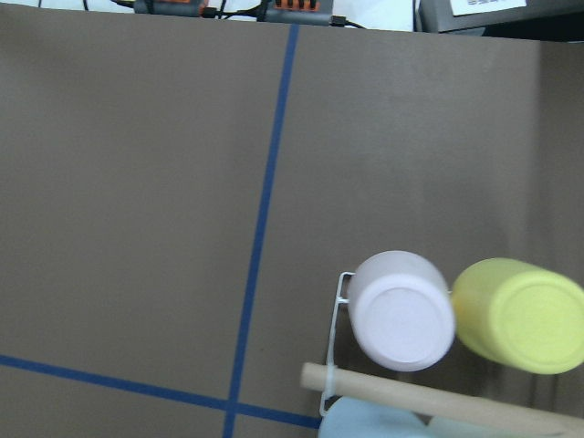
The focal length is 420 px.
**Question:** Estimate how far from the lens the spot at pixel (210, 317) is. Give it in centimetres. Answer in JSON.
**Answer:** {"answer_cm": 41.7}

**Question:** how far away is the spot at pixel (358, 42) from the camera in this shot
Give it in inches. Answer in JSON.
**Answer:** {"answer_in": 17.6}

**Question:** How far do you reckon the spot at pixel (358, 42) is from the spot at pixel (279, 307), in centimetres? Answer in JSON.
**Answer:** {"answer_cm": 28.7}

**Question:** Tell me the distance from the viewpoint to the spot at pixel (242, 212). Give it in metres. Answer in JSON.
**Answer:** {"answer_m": 0.431}

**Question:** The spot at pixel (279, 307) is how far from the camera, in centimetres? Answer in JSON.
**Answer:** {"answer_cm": 41.1}

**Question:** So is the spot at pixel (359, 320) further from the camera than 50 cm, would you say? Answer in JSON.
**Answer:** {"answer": false}

